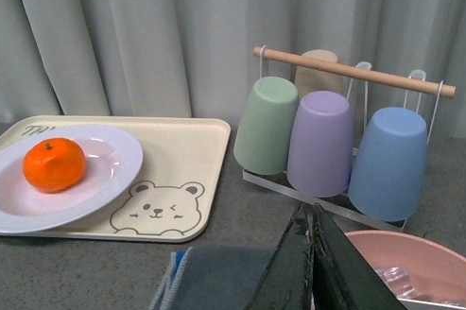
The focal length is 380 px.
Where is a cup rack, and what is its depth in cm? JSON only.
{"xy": [337, 204], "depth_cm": 48.7}
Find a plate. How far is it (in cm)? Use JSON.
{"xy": [4, 204], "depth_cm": 48.2}
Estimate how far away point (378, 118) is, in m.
0.379
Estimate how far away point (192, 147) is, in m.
0.616
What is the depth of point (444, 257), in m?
0.311
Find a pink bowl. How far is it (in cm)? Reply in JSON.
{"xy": [440, 272], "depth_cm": 31.6}
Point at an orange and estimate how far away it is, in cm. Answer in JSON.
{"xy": [54, 163], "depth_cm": 49.1}
